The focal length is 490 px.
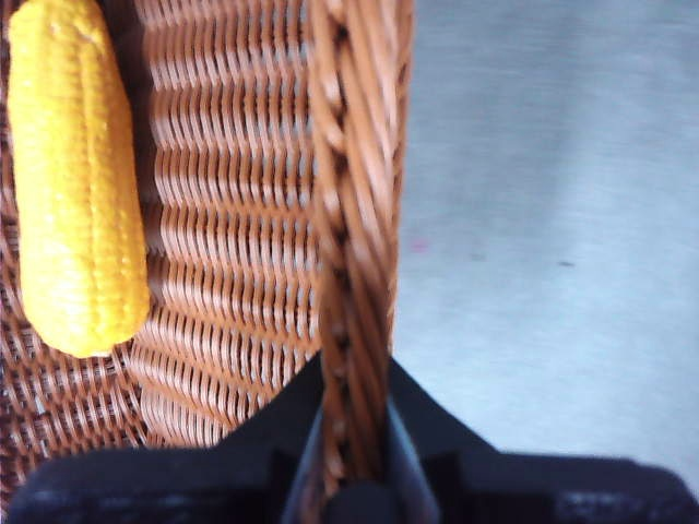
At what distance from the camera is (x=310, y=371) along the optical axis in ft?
0.360

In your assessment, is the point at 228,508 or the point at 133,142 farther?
the point at 133,142

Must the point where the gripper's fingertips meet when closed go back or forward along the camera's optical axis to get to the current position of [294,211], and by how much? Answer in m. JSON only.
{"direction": "forward", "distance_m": 0.035}

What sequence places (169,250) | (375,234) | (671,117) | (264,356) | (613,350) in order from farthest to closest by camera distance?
(613,350) → (671,117) → (169,250) → (264,356) → (375,234)

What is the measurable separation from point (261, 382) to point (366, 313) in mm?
105

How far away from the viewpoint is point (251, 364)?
188mm

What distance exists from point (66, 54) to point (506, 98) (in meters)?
0.227

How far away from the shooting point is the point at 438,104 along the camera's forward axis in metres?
0.301

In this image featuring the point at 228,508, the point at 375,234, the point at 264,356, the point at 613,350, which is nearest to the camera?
the point at 228,508

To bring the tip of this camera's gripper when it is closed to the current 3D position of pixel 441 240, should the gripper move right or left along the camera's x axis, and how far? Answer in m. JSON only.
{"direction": "right", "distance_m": 0.053}

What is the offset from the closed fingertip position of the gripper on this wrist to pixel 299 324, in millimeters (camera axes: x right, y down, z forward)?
(-21, -3, 40)

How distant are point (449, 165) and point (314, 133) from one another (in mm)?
225

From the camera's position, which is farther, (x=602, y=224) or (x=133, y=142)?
(x=602, y=224)

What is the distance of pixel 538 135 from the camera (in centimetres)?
29.5

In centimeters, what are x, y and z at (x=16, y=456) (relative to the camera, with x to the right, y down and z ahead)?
(-16.3, 9.4, 23.4)

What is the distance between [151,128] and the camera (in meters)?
0.203

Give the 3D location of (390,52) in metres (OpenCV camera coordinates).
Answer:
(0.006, -0.036, 0.085)

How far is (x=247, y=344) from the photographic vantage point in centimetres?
18.7

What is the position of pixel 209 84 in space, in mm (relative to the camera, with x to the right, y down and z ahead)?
(-55, -65, 182)

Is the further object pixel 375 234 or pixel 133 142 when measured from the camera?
pixel 133 142

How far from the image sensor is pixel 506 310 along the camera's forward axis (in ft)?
1.026

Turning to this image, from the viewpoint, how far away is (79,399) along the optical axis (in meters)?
0.241

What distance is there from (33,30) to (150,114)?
0.159ft

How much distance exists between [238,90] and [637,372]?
283mm

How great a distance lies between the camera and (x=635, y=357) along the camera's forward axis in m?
0.304

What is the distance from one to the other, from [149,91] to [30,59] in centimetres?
4.2

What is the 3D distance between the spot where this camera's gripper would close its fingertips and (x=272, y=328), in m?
0.056
